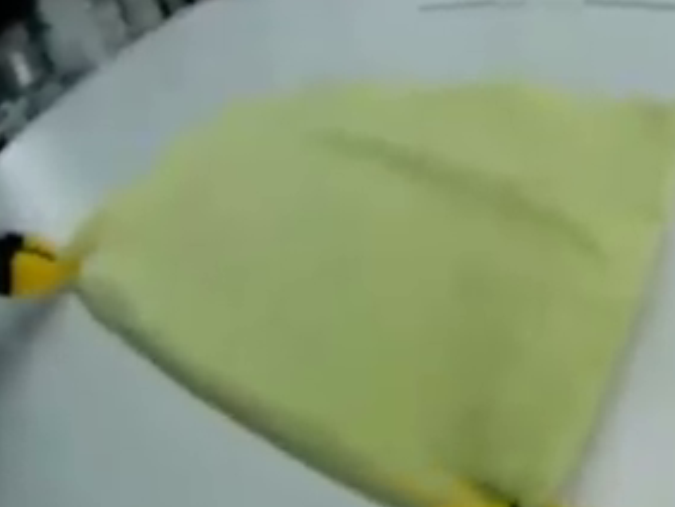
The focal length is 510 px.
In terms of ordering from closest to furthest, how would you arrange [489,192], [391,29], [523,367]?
[523,367], [489,192], [391,29]

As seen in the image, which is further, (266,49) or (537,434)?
(266,49)

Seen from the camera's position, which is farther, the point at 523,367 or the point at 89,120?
the point at 89,120

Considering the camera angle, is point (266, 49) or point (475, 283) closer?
point (475, 283)

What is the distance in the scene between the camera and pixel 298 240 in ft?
0.71

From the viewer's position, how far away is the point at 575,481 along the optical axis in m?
0.10

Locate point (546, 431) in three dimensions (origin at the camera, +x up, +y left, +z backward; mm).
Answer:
(-46, -50, -113)

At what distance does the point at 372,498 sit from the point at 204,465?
0.07 metres

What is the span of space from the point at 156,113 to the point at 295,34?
174mm

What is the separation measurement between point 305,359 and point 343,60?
0.31 m

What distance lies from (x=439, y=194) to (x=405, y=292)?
48 mm

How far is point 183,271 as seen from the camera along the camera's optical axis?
246 millimetres

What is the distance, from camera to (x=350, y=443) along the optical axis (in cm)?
14.2

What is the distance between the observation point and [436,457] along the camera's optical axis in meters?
0.12

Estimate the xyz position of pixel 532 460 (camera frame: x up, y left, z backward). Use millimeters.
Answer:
(-51, -45, -109)

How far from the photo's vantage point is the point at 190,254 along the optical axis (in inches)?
9.95

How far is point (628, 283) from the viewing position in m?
0.13

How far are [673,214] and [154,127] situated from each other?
1.552ft

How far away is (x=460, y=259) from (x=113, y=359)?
180 mm

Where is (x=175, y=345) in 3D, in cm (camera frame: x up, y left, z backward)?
(-3.8, 7.2, -20.9)

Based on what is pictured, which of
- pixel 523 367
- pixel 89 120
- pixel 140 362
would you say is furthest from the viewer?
pixel 89 120

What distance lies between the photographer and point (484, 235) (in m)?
0.17

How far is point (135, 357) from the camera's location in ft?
0.75
